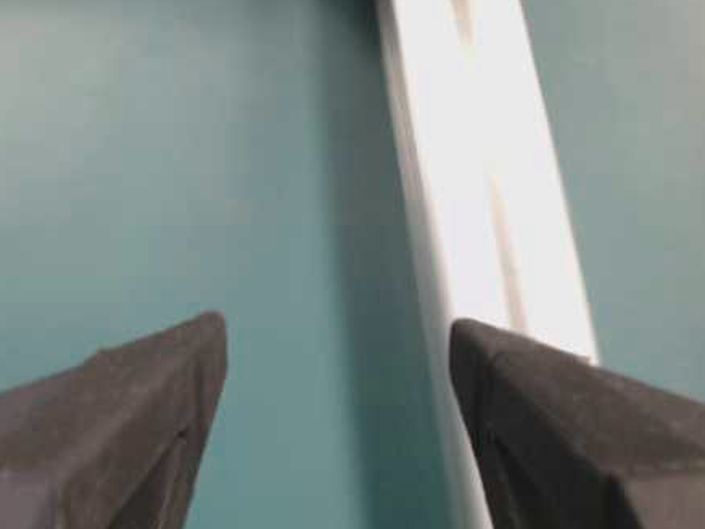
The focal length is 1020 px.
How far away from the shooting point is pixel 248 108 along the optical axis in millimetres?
290

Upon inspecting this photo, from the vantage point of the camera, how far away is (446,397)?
24.8 cm

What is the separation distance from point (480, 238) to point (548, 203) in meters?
0.02

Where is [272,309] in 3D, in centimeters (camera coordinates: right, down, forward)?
(-2.0, 1.2, 26.1)

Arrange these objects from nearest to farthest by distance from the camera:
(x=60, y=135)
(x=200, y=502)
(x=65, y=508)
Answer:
1. (x=65, y=508)
2. (x=200, y=502)
3. (x=60, y=135)

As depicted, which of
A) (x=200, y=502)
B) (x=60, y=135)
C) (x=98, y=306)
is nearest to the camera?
(x=200, y=502)

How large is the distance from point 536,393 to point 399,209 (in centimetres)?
16.0

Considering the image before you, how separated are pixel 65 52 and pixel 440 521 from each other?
0.17 metres

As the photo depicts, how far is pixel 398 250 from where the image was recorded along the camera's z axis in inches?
10.75

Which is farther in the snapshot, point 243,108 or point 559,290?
point 243,108

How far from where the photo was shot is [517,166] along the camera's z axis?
255 millimetres

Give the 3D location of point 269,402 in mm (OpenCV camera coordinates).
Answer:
(-20, 34, 250)

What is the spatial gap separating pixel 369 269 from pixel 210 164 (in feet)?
0.17

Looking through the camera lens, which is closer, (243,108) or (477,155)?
(477,155)

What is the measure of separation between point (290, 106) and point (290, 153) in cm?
1.6

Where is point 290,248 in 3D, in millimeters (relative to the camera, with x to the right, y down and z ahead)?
(-16, -4, 270)

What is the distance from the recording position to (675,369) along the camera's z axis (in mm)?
262

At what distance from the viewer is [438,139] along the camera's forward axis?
0.847 feet

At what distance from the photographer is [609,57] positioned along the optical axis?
12.13 inches

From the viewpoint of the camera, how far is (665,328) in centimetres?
26.7

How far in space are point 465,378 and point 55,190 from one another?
153 millimetres

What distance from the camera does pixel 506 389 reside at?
134 mm

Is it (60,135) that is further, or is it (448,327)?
(60,135)
